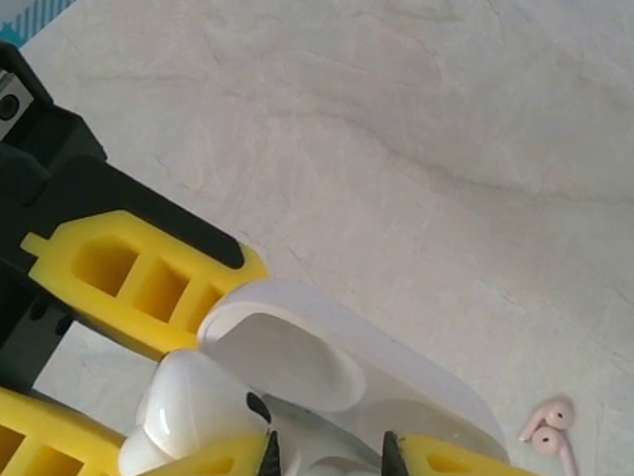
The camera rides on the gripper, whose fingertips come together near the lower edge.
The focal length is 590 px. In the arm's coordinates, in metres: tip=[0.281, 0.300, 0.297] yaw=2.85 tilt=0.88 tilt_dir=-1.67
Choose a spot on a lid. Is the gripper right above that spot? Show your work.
Lid: at (338, 383)
Spot straight below the gripper: (343, 466)
Offset right in the image ~ 0.002 m
Offset up in the image ~ 0.012 m
Image right, in the arm's axes = (cos(yaw), sin(yaw)) = (cos(2.85), sin(2.85)) = (-0.958, 0.287)
Image up, in the arm's axes = (-sin(yaw), cos(yaw)) = (-0.287, -0.958)
Move = offset right * image right + offset up * image up = 0.002 * (-0.958, 0.287) + 0.012 * (-0.287, -0.958) = (-0.005, -0.011) m
Goal = tip + move = (0.281, 0.300) + (-0.005, -0.011) = (0.276, 0.289) m
Length of the move = sqrt((-0.005)**2 + (-0.011)**2) = 0.012 m
Lined up (within 0.02 m)? 0.012 < 0.02, so yes
